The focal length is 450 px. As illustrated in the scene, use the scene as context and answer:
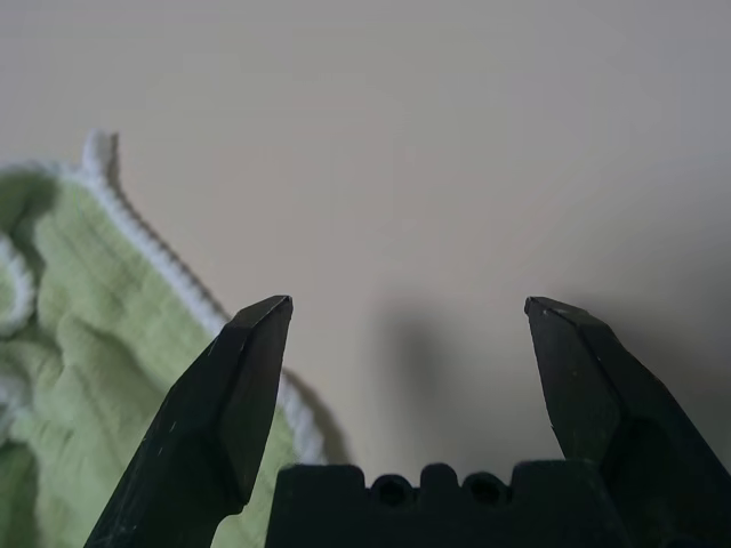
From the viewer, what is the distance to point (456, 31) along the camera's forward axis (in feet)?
0.682

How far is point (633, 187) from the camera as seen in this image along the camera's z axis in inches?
6.40

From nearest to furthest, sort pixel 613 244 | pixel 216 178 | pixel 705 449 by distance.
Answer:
pixel 705 449 → pixel 613 244 → pixel 216 178

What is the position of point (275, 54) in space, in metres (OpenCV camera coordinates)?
(-0.045, -0.119, 0.241)

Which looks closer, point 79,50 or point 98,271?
point 98,271

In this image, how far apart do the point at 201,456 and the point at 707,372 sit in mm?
152

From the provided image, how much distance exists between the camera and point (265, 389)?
0.328 ft

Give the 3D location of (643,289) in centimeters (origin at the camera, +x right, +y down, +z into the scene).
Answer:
(9.8, 0.5, 15.2)

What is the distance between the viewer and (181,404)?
75mm

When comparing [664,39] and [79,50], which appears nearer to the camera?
[664,39]

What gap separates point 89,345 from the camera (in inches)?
7.73

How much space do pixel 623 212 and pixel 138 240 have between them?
211 millimetres

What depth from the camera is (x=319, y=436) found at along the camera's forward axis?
168mm

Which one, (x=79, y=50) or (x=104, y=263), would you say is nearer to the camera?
(x=104, y=263)

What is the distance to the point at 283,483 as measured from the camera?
63 mm

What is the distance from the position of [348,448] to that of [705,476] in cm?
12.1

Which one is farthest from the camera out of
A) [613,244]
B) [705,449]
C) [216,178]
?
[216,178]

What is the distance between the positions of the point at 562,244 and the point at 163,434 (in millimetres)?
147

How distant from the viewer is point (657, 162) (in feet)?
0.534

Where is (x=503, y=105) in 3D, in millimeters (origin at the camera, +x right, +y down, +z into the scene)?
(62, -72, 189)

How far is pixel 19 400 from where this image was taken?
19.1 centimetres

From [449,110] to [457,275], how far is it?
77 millimetres

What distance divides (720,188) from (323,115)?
6.44 inches
